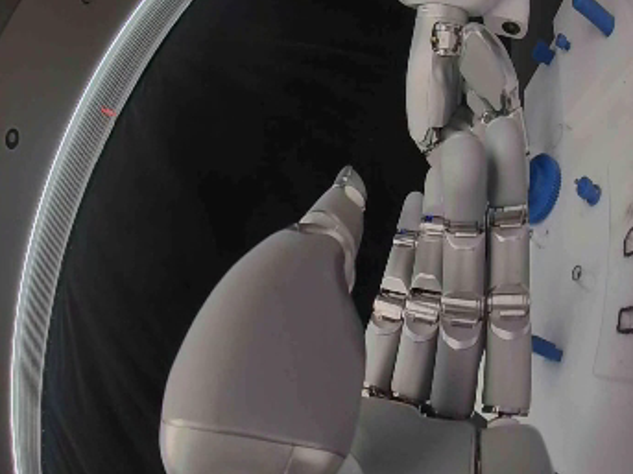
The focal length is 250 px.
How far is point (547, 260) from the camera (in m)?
0.183
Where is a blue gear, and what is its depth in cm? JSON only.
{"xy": [545, 179], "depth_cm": 19.4}
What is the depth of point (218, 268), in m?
0.654
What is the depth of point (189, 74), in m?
0.819
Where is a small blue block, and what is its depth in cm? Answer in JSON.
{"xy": [541, 54], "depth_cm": 22.8}
